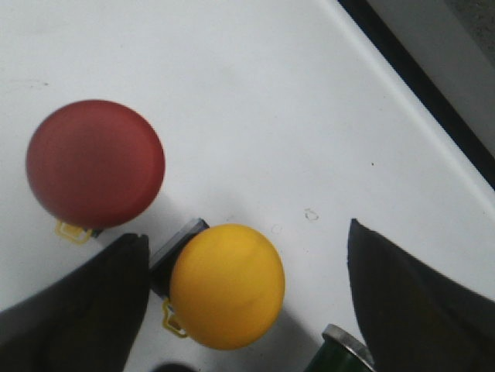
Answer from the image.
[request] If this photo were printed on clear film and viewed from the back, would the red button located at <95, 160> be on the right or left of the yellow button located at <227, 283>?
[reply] right
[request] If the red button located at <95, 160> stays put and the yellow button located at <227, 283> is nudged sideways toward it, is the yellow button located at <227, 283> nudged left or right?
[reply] left
